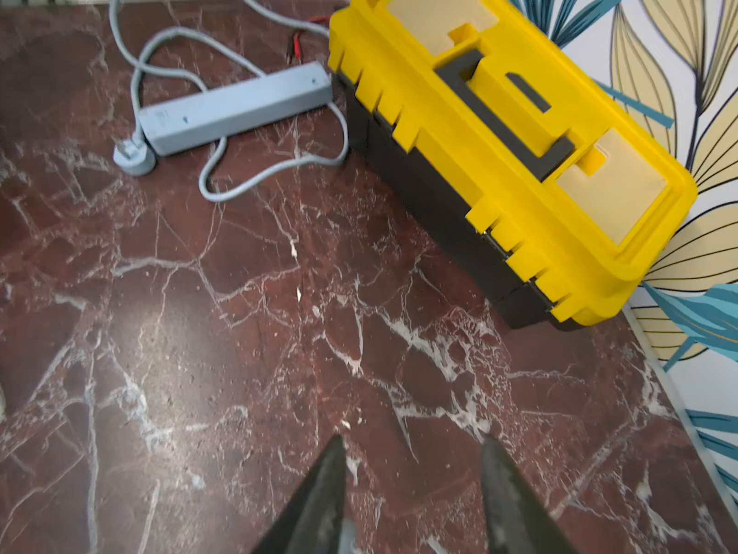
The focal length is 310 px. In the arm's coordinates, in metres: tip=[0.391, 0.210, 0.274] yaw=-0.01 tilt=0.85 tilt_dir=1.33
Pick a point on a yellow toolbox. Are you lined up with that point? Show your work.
Yellow toolbox: pixel (528, 174)
Going straight down, the gripper lands at: (350, 412)
Error right in the image ≈ 0.111 m
Error up in the image ≈ 0.169 m
Image right, in the arm's axes = (cos(yaw), sin(yaw)) = (cos(-0.01), sin(-0.01)) = (1.000, -0.010)
Image up, in the arm's axes = (-sin(yaw), cos(yaw)) = (0.010, 1.000)
Move = error right × image right + error up × image up = 0.111 × (1.000, -0.010) + 0.169 × (0.010, 1.000) = (0.113, 0.168) m
Target = tip + move = (0.391, 0.210) + (0.113, 0.168) = (0.504, 0.378) m
Distance to move = √(0.113² + 0.168²) = 0.202 m
Lined up (within 0.02 m)? 0.202 ≥ 0.02, so no
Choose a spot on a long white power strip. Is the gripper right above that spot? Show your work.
Long white power strip: pixel (181, 123)
Going straight down, the gripper lands at: (350, 412)
Error right in the image ≈ -0.221 m
Error up in the image ≈ 0.291 m
Image right, in the arm's axes = (cos(yaw), sin(yaw)) = (cos(-0.01), sin(-0.01)) = (1.000, -0.010)
Image up, in the arm's axes = (-sin(yaw), cos(yaw)) = (0.010, 1.000)
Move = error right × image right + error up × image up = -0.221 × (1.000, -0.010) + 0.291 × (0.010, 1.000) = (-0.218, 0.293) m
Target = tip + move = (0.391, 0.210) + (-0.218, 0.293) = (0.173, 0.503) m
Distance to move = √((-0.218)² + 0.293²) = 0.365 m
Lined up (within 0.02 m)? 0.365 ≥ 0.02, so no
